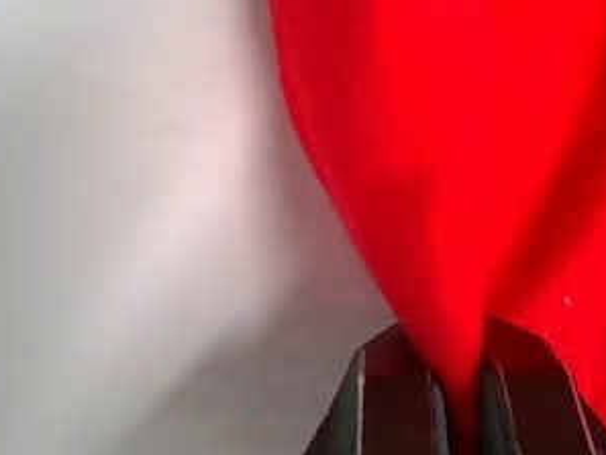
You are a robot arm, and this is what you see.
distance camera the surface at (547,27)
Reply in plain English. From the lens, the surface at (547,27) is about 0.097 m away.
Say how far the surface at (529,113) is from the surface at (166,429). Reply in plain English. distance from the surface at (529,113) to the surface at (166,429) is roughly 0.058 m
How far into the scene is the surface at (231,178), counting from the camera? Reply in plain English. The distance between the lens and the surface at (231,178) is 0.096 m.
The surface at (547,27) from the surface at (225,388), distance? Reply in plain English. Between the surface at (547,27) and the surface at (225,388), the distance is 0.059 m.
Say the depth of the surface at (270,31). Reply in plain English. From the lens, the surface at (270,31) is about 0.096 m away.
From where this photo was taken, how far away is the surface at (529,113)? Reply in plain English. The camera depth at the surface at (529,113) is 0.097 m.
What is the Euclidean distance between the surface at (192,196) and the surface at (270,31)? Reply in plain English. Measured point to point, the surface at (192,196) and the surface at (270,31) are 0.021 m apart.
